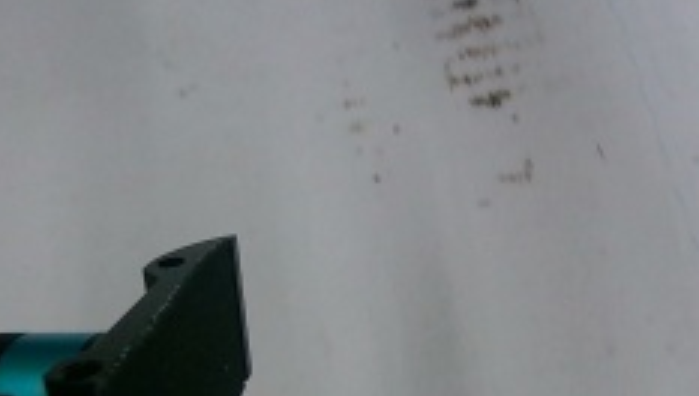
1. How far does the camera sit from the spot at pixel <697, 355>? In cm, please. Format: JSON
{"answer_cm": 21.9}
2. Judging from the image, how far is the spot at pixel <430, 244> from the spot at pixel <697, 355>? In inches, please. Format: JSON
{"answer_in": 4.1}
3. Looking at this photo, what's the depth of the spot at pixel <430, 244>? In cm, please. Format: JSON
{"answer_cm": 23.9}
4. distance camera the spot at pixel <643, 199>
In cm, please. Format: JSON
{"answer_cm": 24.0}
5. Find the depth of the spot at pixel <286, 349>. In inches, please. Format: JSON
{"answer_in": 9.0}
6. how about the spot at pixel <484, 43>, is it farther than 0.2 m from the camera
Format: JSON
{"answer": true}
